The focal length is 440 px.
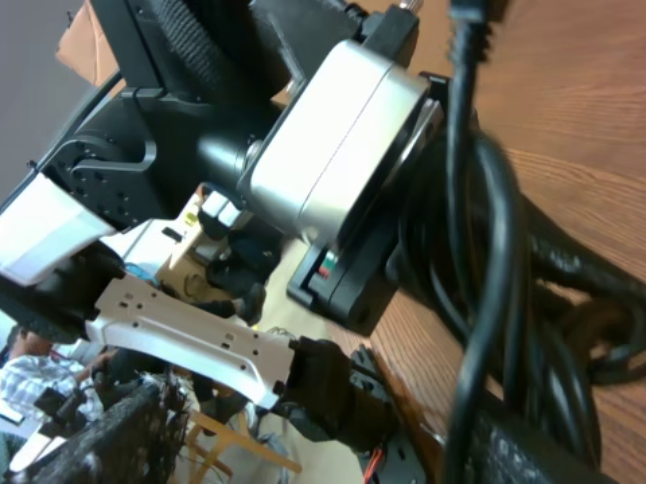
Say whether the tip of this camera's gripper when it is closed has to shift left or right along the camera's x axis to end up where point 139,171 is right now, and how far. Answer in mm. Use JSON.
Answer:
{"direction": "left", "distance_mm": 88}

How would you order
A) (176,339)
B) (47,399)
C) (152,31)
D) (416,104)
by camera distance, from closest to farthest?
1. (416,104)
2. (152,31)
3. (176,339)
4. (47,399)

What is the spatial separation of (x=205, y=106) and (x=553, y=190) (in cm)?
49.1

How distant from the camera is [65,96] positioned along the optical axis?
120.55 inches

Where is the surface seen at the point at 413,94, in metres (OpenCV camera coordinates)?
(0.020, -0.032, 0.094)

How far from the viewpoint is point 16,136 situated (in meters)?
3.086

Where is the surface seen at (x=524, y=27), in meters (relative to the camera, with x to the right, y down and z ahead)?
(0.413, -0.440, 0.886)

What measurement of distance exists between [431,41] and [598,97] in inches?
17.41

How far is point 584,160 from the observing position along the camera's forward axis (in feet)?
1.746

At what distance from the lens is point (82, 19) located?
2.693ft

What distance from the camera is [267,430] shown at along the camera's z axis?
2346 mm

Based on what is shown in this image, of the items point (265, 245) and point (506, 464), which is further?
point (265, 245)

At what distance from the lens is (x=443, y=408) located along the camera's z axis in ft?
1.575

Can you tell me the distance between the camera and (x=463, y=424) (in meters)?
0.086

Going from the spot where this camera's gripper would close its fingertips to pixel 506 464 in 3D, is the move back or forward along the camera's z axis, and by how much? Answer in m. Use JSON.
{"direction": "back", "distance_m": 0.026}

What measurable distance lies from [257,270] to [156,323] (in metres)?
3.151

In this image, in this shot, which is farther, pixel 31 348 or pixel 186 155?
pixel 31 348

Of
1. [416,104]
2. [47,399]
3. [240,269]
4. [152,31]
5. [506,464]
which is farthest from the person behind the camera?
[240,269]

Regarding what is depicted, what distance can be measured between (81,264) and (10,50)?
3.401 m

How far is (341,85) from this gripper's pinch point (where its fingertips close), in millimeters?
69

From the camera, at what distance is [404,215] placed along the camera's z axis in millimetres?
144

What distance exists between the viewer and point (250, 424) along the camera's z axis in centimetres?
235.1

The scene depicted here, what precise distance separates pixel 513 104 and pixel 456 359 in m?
0.470

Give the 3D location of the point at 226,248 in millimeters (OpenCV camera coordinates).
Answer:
(-791, 51, 3607)

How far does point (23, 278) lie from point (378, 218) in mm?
352

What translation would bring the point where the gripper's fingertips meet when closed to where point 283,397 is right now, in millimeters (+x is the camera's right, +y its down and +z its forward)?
(-38, 116, 329)

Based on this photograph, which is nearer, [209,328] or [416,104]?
[416,104]
